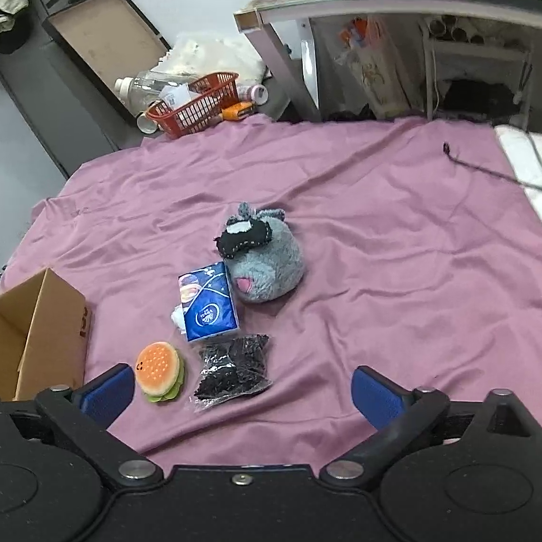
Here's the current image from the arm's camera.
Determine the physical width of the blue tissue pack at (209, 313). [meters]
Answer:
Best guess: 0.051 m.
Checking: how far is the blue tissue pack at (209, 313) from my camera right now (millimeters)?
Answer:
329 mm or so.
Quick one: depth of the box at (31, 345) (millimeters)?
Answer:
It's about 328 mm away.
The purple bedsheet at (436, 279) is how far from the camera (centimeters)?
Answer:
31.8 cm.
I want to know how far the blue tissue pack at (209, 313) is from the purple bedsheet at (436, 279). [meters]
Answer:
About 0.227 m, straight-line.
